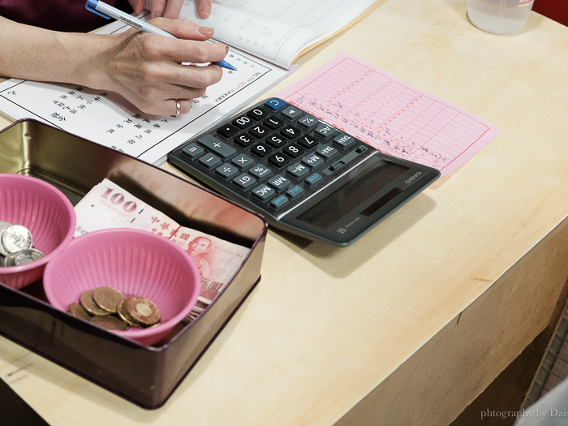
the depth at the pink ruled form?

about 0.952 m

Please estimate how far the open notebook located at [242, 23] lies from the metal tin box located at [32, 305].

about 0.418 m

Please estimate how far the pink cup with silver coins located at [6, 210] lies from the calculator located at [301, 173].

about 0.221 m

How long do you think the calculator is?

about 0.182 m

